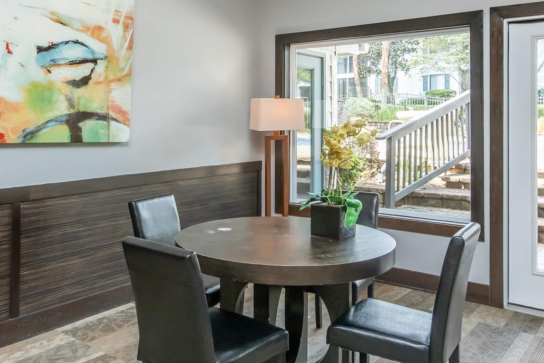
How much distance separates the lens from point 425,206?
4.27 m

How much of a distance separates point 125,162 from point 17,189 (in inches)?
33.5

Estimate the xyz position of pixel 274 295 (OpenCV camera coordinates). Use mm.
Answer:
(9, 506, 2343)

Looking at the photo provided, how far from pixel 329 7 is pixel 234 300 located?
9.84ft

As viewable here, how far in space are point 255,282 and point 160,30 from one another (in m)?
2.45

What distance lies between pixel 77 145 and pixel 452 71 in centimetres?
281

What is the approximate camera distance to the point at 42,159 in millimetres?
3083

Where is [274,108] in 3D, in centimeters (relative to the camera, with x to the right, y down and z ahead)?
(1, -58, 413)

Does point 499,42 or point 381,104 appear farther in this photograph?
point 381,104

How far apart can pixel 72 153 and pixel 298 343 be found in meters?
1.86

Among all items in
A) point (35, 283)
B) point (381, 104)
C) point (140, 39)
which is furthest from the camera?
point (381, 104)

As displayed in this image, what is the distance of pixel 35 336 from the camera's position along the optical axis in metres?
3.06

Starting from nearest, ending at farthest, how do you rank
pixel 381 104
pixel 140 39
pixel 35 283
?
1. pixel 35 283
2. pixel 140 39
3. pixel 381 104

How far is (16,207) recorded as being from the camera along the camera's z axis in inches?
115

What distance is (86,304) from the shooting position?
11.1 feet

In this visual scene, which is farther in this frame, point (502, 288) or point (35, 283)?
point (502, 288)

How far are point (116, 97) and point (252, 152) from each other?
1727mm

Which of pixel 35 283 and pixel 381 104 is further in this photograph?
pixel 381 104

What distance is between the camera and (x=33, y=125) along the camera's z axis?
2968 mm

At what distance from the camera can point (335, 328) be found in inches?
86.7

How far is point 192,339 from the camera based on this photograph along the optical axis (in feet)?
5.82

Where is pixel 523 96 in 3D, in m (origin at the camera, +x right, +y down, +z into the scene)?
(1.71, -0.59, 3.73)

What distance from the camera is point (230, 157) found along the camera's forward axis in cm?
463
